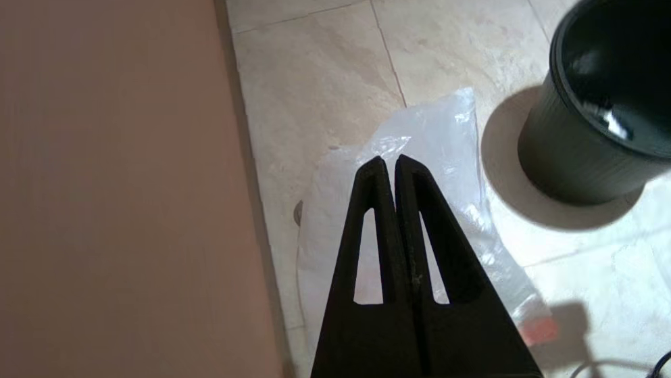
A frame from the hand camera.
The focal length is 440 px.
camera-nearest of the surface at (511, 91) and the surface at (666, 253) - The surface at (666, 253).
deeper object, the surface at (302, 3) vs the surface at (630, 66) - The surface at (302, 3).
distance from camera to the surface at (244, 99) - 86.6 cm.
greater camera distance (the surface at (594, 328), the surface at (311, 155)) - The surface at (311, 155).
